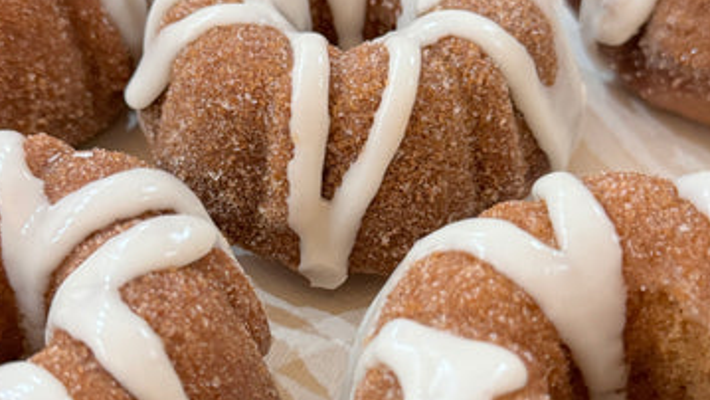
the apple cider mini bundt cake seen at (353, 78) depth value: 41.8 centimetres.
